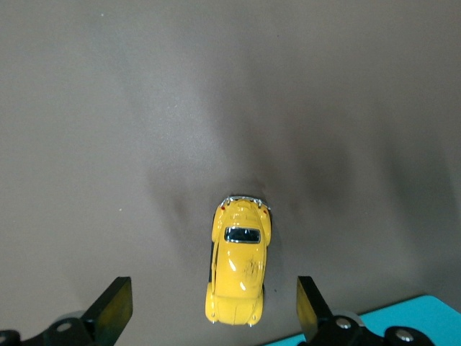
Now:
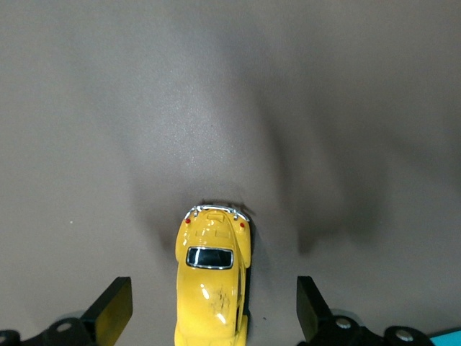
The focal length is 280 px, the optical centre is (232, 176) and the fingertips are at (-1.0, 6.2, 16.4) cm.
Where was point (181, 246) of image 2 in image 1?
[218, 226]
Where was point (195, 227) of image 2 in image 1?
[229, 212]
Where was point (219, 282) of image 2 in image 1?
[251, 253]
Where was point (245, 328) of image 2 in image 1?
[261, 296]
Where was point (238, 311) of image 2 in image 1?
[262, 277]
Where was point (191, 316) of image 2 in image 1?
[227, 280]
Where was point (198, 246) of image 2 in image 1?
[233, 226]
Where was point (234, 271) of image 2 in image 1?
[262, 243]
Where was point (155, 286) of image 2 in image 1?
[189, 261]
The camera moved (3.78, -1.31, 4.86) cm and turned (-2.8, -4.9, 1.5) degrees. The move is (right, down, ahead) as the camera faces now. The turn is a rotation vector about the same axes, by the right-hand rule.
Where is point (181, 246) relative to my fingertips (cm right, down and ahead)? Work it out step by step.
Match in image 1: (218, 226)
Lens distortion: small
Corrected for the turn = (218, 226) rotated by (2.8, 4.9, -1.5) degrees = (243, 212)
Disparity in x = 243 − 181 = 62 px
Pixels from centre = 243 − 232 = 11 px
Depth = (focal length × move right − pixels from centre × move ahead) ÷ disparity = (280 × 3.78 − 11 × 4.86) ÷ 62 = (1058.4 − 53.46) ÷ 62 = 1004.94 ÷ 62 = 16.2 cm
Right of the camera = (x − centre x) × depth ÷ focal length = (181 − 232) × 16.2 ÷ 280 = -3.0 cm
Down from the camera = (y − centre y) × depth ÷ focal length = (246 − 176) × 16.2 ÷ 280 = 4.0 cm
Offset = (right, down, depth) − fingertips = (-3.0, 4.0, 16.2) − (-1.0, 6.2, 16.4) = (-2.0, -2.2, -0.2) cm
Between the fingers? no
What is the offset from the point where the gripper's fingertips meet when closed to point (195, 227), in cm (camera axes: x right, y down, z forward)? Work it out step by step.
Match in image 1: (229, 212)
Lens distortion: small
Corrected for the turn = (229, 212) rotated by (2.8, 4.9, -1.5) degrees = (254, 198)
Disparity in x = 254 − 195 = 59 px
Pixels from centre = 254 − 232 = 22 px
Depth = (focal length × move right − pixels from centre × move ahead) ÷ disparity = (280 × 3.78 − 22 × 4.86) ÷ 59 = (1058.4 − 106.92) ÷ 59 = 951.48 ÷ 59 = 16.1 cm
Right of the camera = (x − centre x) × depth ÷ focal length = (195 − 232) × 16.1 ÷ 280 = -2.1 cm
Down from the camera = (y − centre y) × depth ÷ focal length = (227 − 176) × 16.1 ÷ 280 = 2.9 cm
Offset = (right, down, depth) − fingertips = (-2.1, 2.9, 16.1) − (-1.0, 6.2, 16.4) = (-1.1, -3.3, -0.3) cm
Between the fingers? no
